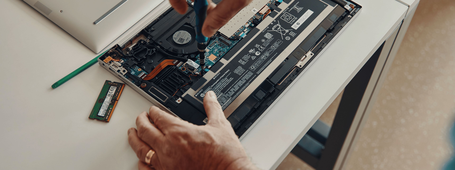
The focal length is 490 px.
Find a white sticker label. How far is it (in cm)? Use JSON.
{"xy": [107, 101], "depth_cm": 73.9}
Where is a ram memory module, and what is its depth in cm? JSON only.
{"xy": [107, 101], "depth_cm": 73.9}
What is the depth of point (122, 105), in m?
0.740
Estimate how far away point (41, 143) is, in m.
0.698
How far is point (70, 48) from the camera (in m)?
0.792
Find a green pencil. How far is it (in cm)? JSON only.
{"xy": [76, 71], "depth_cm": 76.1}
